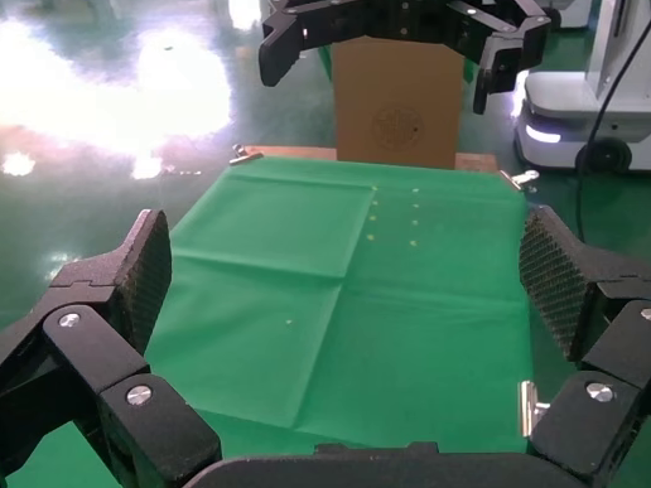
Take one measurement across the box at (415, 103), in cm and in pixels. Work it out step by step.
Real size ≈ 32.7 cm
Edges: (334, 97), (461, 107)
Apparent size = √((461 - 334)² + (107 - 97)²) = 127 px
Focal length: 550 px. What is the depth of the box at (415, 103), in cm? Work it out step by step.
Distance from the camera = focal length · real size / apparent size = 550 · 32.7 / 127 = 141.6 cm
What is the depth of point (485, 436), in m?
0.567
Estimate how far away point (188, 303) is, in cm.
71.8
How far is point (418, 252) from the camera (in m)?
0.815
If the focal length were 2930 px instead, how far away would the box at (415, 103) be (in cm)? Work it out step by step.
Distance from the camera = focal length · real size / apparent size = 2930 · 32.7 / 127 = 754.4 cm
